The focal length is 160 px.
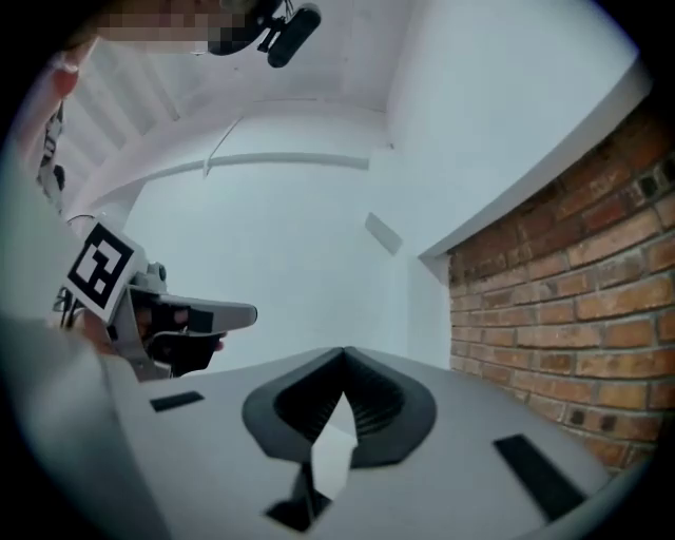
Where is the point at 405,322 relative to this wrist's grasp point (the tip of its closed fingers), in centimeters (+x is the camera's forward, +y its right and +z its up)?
(50.5, 26.8, -17.8)

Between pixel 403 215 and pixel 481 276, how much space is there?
457 millimetres

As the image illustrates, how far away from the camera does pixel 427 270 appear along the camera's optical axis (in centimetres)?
66.6

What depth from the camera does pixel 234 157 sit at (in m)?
0.928

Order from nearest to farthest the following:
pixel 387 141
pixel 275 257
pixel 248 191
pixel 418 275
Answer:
pixel 418 275 < pixel 275 257 < pixel 248 191 < pixel 387 141

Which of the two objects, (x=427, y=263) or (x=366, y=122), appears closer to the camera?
(x=427, y=263)

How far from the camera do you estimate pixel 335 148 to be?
989 millimetres

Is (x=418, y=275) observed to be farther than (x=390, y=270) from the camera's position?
No

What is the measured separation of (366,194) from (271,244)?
64.4cm

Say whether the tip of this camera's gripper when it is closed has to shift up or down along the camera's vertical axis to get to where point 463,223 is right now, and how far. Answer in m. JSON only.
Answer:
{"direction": "up", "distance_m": 0.183}

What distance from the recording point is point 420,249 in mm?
654

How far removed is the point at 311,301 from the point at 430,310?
1.765 feet

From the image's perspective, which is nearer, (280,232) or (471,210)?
(471,210)

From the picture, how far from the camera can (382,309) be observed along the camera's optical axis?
75.2 cm

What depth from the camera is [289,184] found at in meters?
0.927

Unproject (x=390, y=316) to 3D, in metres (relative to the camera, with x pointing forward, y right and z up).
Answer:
(0.746, 0.239, -0.250)

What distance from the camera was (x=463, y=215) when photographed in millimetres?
401

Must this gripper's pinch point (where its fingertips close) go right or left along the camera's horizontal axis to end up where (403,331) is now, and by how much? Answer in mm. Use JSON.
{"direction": "right", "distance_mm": 264}

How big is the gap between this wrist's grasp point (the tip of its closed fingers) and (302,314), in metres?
0.660

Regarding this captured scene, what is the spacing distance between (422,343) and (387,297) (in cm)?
27.1

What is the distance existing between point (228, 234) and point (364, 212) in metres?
0.808

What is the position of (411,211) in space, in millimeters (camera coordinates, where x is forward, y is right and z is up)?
(748, 353, 279)

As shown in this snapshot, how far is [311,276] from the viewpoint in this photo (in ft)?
2.538

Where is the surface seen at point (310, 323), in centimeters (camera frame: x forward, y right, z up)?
(70.8, -14.8, -26.5)

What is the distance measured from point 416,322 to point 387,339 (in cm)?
18.5

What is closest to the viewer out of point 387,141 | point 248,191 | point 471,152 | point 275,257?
point 471,152

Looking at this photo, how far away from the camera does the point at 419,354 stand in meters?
0.561
